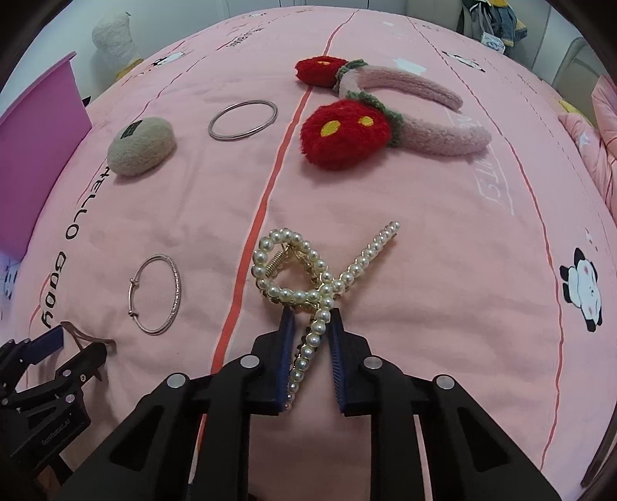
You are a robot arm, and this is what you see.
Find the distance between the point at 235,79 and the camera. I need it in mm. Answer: 239 millimeters or so.
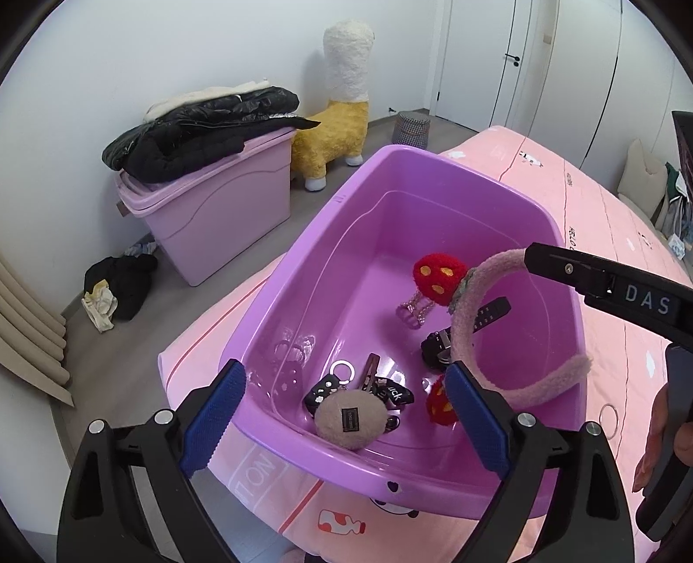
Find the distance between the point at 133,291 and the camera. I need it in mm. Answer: 856 millimeters or so.
